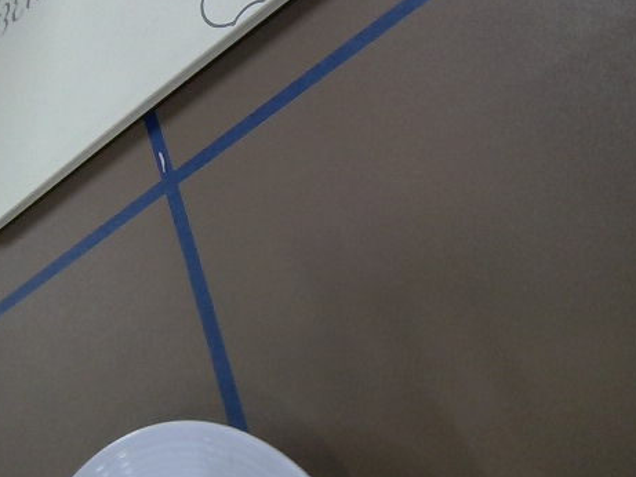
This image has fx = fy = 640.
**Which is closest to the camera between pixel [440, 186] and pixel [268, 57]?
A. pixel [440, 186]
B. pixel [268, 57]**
A. pixel [440, 186]

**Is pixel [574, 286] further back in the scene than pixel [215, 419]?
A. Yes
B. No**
B. No

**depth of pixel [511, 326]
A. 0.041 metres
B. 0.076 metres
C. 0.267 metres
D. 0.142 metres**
C. 0.267 metres

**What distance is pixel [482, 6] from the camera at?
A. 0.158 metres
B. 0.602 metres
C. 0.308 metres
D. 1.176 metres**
C. 0.308 metres

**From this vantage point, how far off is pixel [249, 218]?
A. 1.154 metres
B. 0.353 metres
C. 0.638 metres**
B. 0.353 metres

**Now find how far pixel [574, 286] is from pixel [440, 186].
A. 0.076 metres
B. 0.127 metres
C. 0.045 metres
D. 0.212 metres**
A. 0.076 metres

